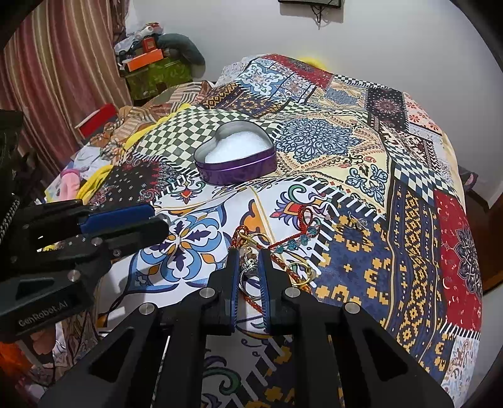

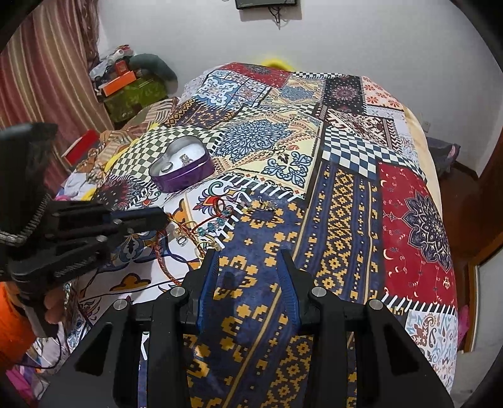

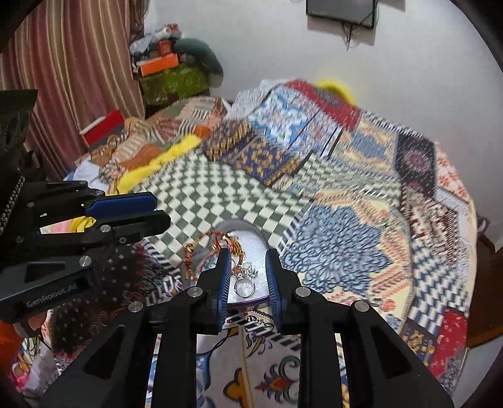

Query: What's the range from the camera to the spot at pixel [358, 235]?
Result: 21.3 cm
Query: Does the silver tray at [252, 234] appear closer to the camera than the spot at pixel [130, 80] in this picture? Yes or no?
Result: yes
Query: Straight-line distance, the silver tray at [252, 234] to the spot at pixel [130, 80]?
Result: 177.2 cm
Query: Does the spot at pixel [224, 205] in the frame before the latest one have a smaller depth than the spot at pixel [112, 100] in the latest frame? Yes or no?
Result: yes
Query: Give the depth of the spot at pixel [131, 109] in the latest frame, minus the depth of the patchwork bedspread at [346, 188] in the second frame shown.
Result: 113.2 cm
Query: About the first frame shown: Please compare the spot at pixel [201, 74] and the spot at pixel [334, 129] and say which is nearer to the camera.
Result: the spot at pixel [334, 129]
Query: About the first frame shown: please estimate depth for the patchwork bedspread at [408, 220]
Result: 15.9 cm
